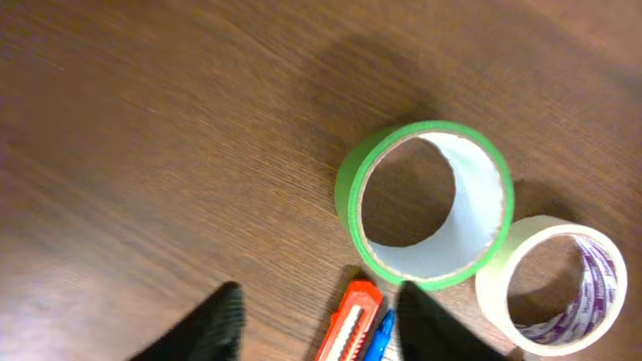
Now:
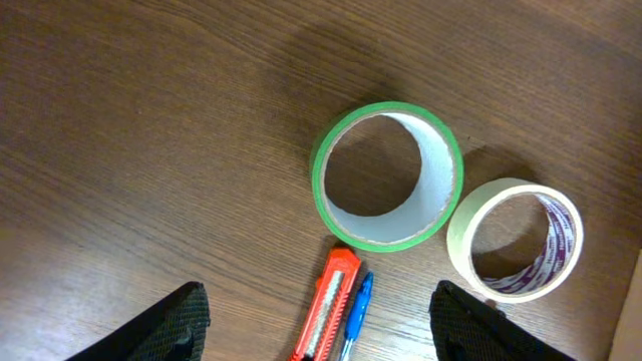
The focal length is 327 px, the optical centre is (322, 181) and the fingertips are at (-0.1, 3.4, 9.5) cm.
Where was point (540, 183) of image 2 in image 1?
[580, 223]
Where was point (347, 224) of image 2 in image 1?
[380, 255]
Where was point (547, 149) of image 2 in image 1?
[587, 188]
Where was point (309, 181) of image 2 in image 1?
[335, 203]
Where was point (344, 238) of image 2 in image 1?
[378, 270]
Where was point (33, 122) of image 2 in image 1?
[28, 113]
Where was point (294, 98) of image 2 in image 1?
[325, 111]
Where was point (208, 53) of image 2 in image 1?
[237, 54]
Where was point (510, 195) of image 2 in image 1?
[551, 234]
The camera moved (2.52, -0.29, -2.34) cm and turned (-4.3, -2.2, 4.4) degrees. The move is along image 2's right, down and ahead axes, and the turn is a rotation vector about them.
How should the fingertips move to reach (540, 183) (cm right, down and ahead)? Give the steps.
Match in image 1: (580, 223)
Lens distortion: small
With the camera's turn undone = (580, 223) rotated by (4.3, 2.2, -4.4) degrees = (601, 178)
Disparity in x = 601 - 540 = 61 px
Pixels from centre = 601 - 322 = 279 px
Depth = (focal length * move right - pixels from centre * move ahead) / disparity = (327 * 2.52 - 279 * (-2.34)) / 61 = (824.04 - (-652.86)) / 61 = 1476.9 / 61 = 24.2 cm
Right of the camera ≈ 16.3 cm
Down from the camera ≈ 0.1 cm
Offset = (right, down, depth) - fingertips = (16.3, 0.1, 24.2) - (-0.1, 3.4, 9.5) = (16.4, -3.3, 14.7) cm
Between the fingers? no
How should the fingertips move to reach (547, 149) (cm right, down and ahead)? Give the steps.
Match in image 1: (587, 188)
Lens distortion: small
With the camera's turn undone = (587, 188) rotated by (4.3, 2.2, -4.4) degrees = (608, 142)
Disparity in x = 608 - 547 = 61 px
Pixels from centre = 608 - 322 = 286 px
Depth = (focal length * move right - pixels from centre * move ahead) / disparity = (327 * 2.52 - 286 * (-2.34)) / 61 = (824.04 - (-669.24)) / 61 = 1493.28 / 61 = 24.5 cm
Right of the camera ≈ 17.1 cm
Down from the camera ≈ -2.4 cm
Offset = (right, down, depth) - fingertips = (17.1, -2.4, 24.5) - (-0.1, 3.4, 9.5) = (17.2, -5.8, 15.0) cm
Between the fingers? no
